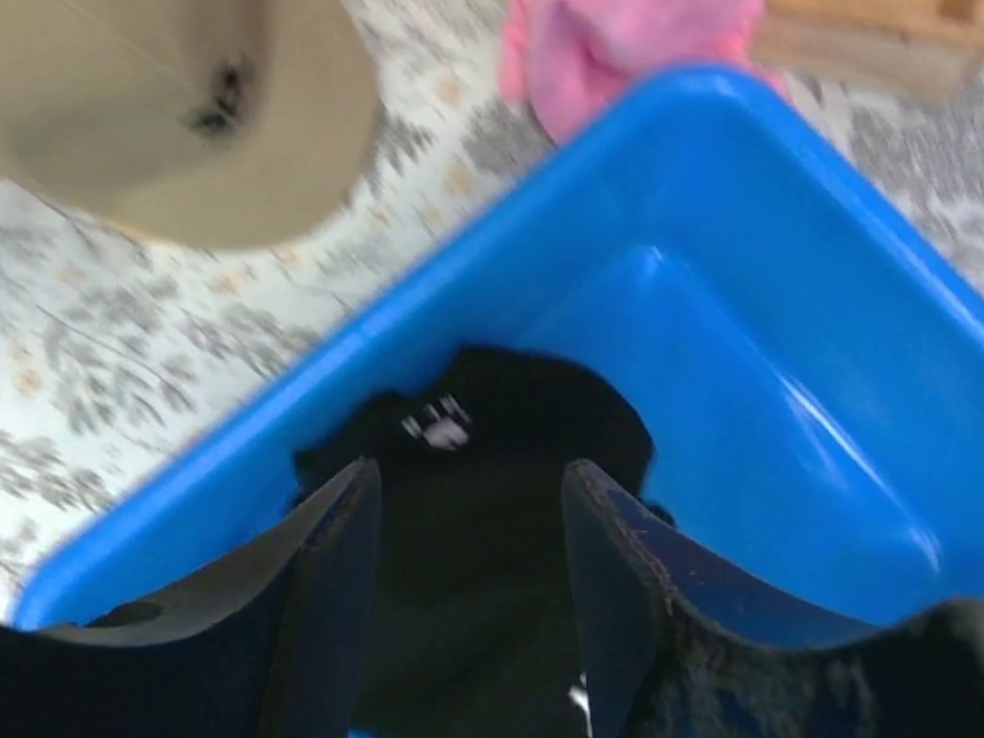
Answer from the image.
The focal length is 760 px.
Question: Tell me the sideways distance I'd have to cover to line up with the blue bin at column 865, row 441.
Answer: I'd say 20.5 cm to the right.

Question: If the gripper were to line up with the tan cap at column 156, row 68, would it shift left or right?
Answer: My answer: left.

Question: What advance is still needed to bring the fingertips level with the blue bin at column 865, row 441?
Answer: 14.7 cm along the approach axis.

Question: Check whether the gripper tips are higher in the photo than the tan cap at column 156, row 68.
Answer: No.

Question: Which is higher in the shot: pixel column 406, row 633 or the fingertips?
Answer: The fingertips are higher in the shot.

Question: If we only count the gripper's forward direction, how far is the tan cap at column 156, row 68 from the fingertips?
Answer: Estimated 19.5 cm.

